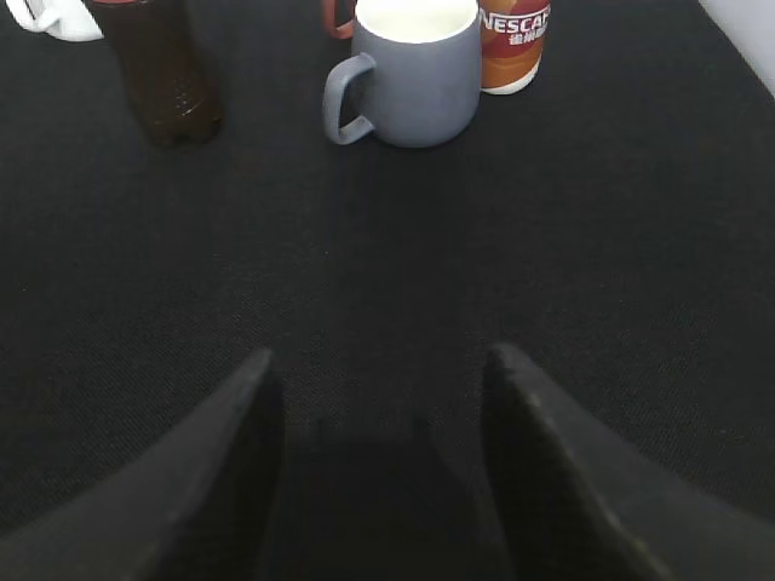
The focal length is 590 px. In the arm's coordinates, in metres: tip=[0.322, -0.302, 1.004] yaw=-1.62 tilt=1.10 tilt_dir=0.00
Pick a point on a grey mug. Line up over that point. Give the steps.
Grey mug: pixel (412, 73)
Spot straight below the gripper: (415, 567)
Error right in the image ≈ 0.011 m
Error up in the image ≈ 0.245 m
Image right, in the arm's axes = (cos(yaw), sin(yaw)) = (cos(-1.62), sin(-1.62)) = (-0.049, -0.999)
Image up, in the arm's axes = (-sin(yaw), cos(yaw)) = (0.999, -0.049)
Move = error right × image right + error up × image up = 0.011 × (-0.049, -0.999) + 0.245 × (0.999, -0.049) = (0.244, -0.023) m
New position = tip + move = (0.322, -0.302) + (0.244, -0.023) = (0.566, -0.325) m
Distance to move = √(0.244² + (-0.023)²) = 0.245 m
Lined up before the move (within 0.02 m)? 0.245 ≥ 0.02, so no
